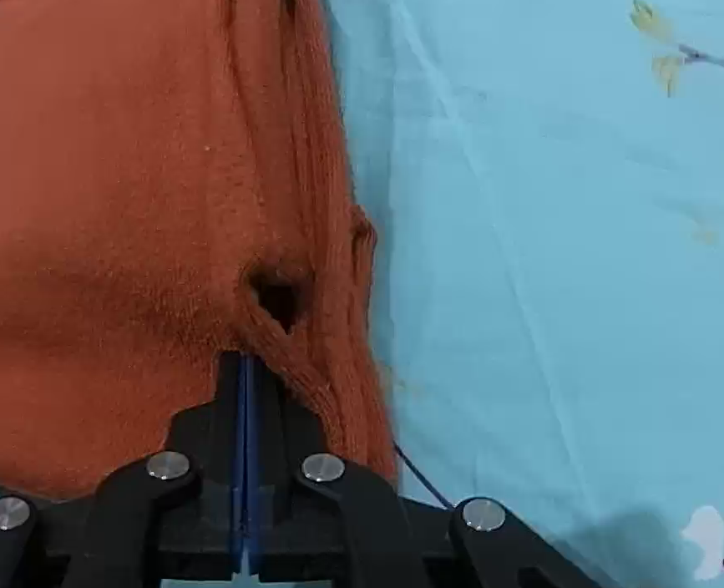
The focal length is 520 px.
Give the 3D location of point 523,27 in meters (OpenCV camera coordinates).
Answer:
(0.054, -0.078, 0.137)

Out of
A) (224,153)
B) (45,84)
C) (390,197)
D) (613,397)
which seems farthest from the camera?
(45,84)

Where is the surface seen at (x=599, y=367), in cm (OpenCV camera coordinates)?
(4.7, 1.5, 9.2)

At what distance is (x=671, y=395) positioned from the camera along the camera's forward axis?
0.083 meters

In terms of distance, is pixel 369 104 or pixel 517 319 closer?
pixel 517 319

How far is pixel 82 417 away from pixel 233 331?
0.053 m

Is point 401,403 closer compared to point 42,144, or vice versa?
point 401,403

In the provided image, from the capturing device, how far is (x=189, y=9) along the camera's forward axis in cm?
14.1

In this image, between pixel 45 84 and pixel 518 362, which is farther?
pixel 45 84

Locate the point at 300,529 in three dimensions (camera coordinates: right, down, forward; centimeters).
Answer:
(-0.8, 3.6, 7.2)

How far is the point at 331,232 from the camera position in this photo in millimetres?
119

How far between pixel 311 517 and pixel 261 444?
0.057 feet

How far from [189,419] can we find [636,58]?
142 mm

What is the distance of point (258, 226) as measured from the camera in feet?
0.339

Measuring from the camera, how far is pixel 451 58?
145 mm

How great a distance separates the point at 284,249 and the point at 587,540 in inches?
3.29

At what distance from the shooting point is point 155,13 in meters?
0.150

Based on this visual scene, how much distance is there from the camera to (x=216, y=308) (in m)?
0.107

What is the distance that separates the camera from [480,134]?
0.128 meters

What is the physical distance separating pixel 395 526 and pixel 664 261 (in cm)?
7.3

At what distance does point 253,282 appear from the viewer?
105 millimetres

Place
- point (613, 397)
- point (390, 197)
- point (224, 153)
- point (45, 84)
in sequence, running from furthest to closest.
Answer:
point (45, 84) → point (390, 197) → point (224, 153) → point (613, 397)
